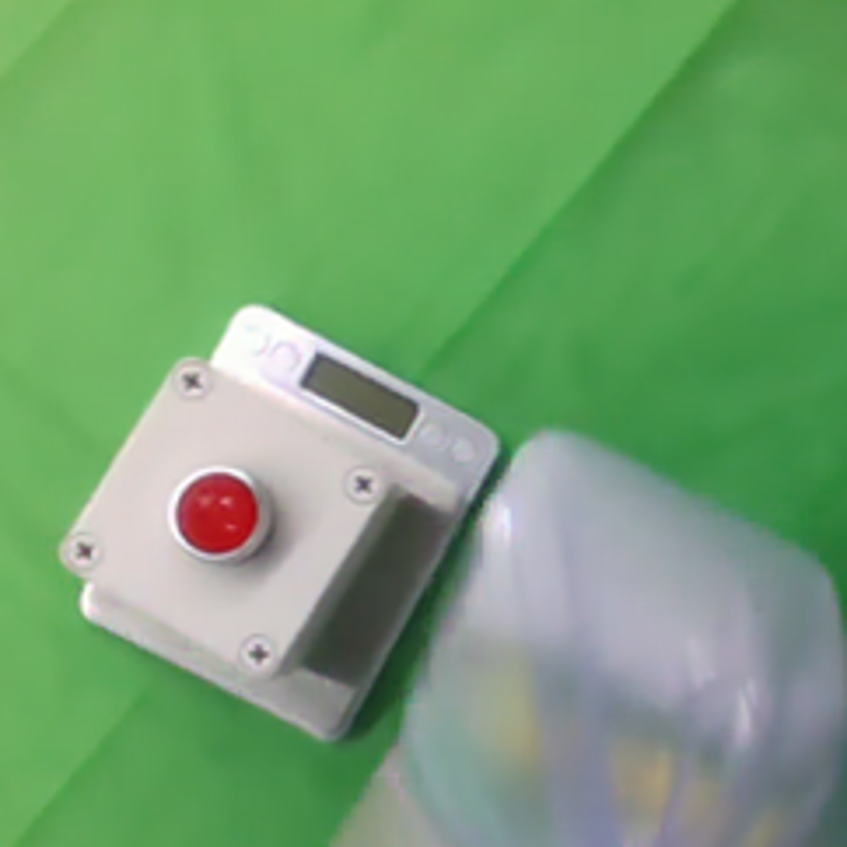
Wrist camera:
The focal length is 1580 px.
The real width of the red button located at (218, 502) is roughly 0.025 m.
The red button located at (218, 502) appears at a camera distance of 0.460 m.
